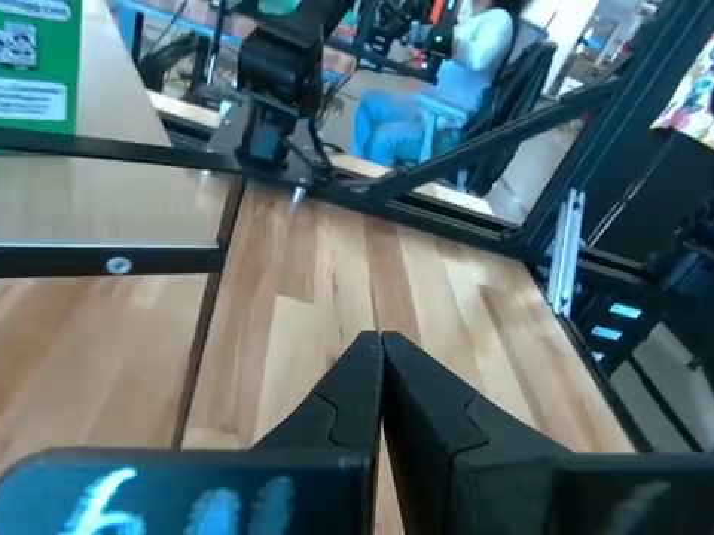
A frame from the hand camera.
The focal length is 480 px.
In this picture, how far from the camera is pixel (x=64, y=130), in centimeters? 18.1 centimeters
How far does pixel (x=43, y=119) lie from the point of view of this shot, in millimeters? 174 millimeters
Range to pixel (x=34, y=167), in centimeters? 17.3 centimeters
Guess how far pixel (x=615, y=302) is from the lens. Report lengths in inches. 26.3 inches
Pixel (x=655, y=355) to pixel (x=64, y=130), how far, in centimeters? 286.5 centimeters
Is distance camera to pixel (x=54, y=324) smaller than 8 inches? No
